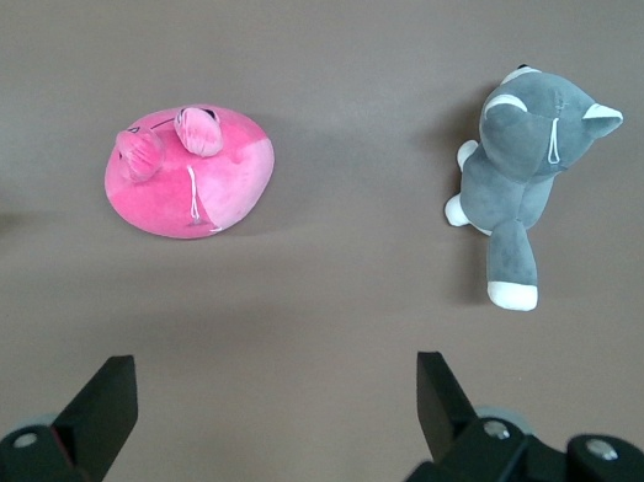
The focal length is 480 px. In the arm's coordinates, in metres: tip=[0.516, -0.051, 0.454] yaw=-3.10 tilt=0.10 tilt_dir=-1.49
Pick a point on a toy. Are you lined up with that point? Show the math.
Toy: at (542, 122)
Going straight down, the gripper lands at: (298, 230)
Error right in the image ≈ 0.244 m
Error up in the image ≈ 0.118 m
Image right, in the arm's axes = (cos(yaw), sin(yaw)) = (cos(-3.10), sin(-3.10)) = (-0.999, -0.042)
Image up, in the arm's axes = (-sin(yaw), cos(yaw)) = (0.042, -0.999)
Move = error right · image right + error up · image up = 0.244 · (-0.999, -0.042) + 0.118 · (0.042, -0.999) = (-0.239, -0.128) m
Target = tip + move = (0.516, -0.051) + (-0.239, -0.128) = (0.277, -0.179) m
Distance to move = √((-0.239)² + (-0.128)²) = 0.271 m
Lined up (within 0.02 m)? 0.271 ≥ 0.02, so no
